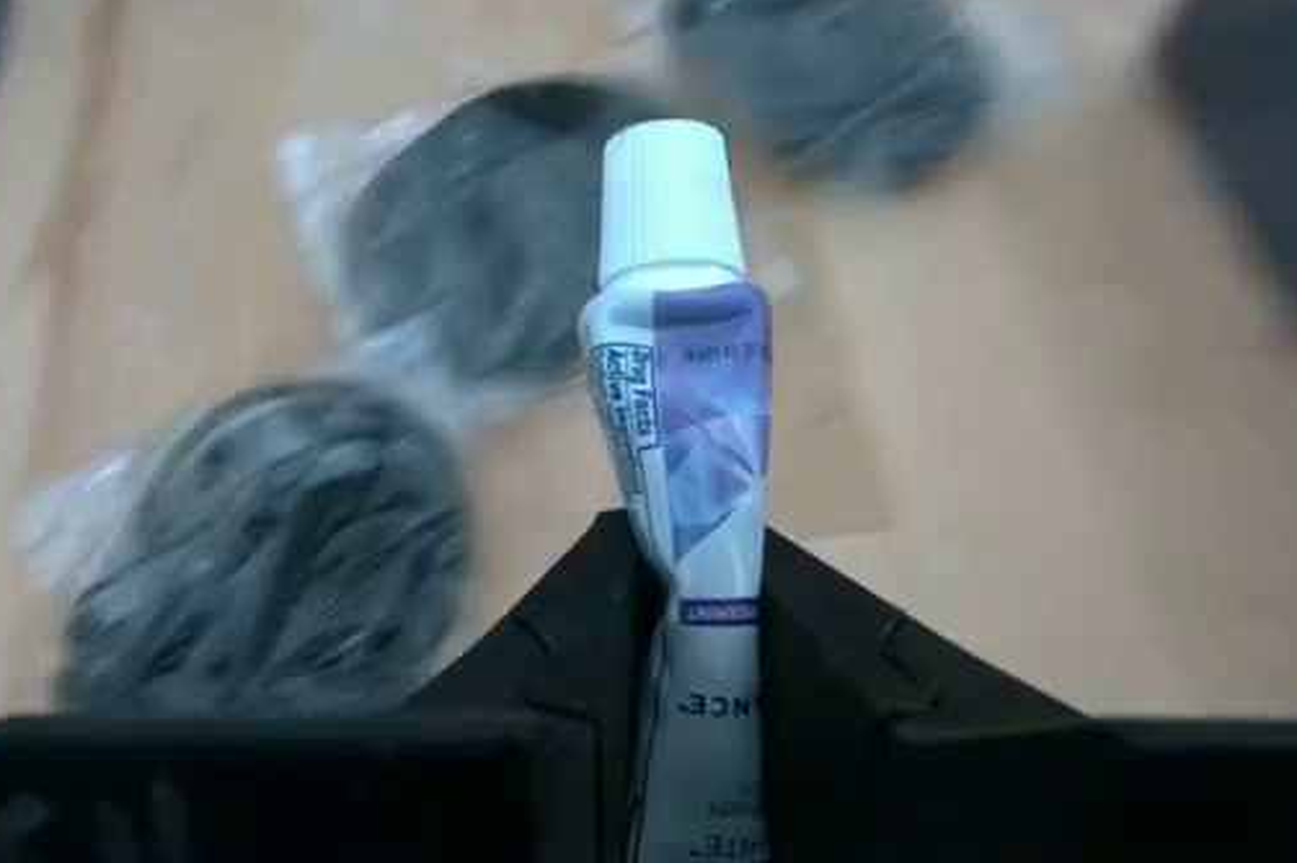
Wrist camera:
<question>Is the breadth of the white cap at (670, 205) smaller than 3 centimetres? Return JSON.</question>
<answer>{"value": true}</answer>
<question>What depth does the camera see the white cap at (670, 205) at, in centimeters? Round it. Return JSON.</question>
<answer>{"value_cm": 10}</answer>
